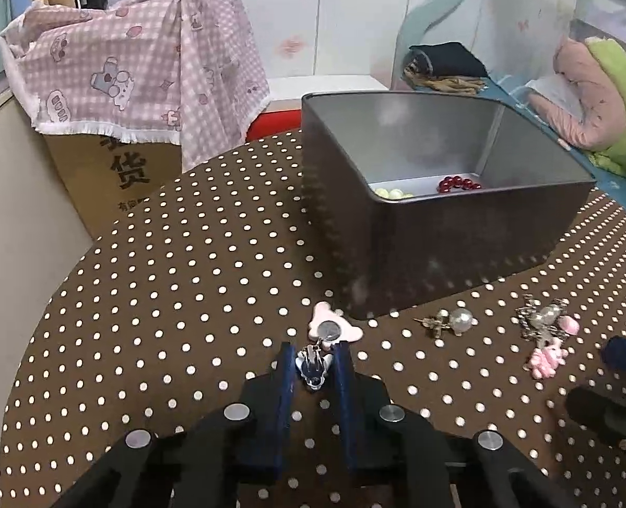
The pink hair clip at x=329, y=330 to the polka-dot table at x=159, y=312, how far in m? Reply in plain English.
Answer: The pink hair clip at x=329, y=330 and the polka-dot table at x=159, y=312 are 0.084m apart.
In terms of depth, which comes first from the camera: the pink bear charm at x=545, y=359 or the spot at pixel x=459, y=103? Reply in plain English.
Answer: Weighing the pink bear charm at x=545, y=359 against the spot at pixel x=459, y=103 for camera distance, the nearer is the pink bear charm at x=545, y=359.
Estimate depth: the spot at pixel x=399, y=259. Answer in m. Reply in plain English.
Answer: The depth of the spot at pixel x=399, y=259 is 0.117m.
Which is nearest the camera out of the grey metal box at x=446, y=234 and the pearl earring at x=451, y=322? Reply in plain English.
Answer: Looking at the grey metal box at x=446, y=234 and the pearl earring at x=451, y=322, the camera sits closer to the grey metal box.
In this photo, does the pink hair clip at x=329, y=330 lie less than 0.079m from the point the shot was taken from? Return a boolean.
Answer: False
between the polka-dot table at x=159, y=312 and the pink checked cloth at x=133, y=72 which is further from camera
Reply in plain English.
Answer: Of the two, the polka-dot table at x=159, y=312 and the pink checked cloth at x=133, y=72, the farther is the pink checked cloth.
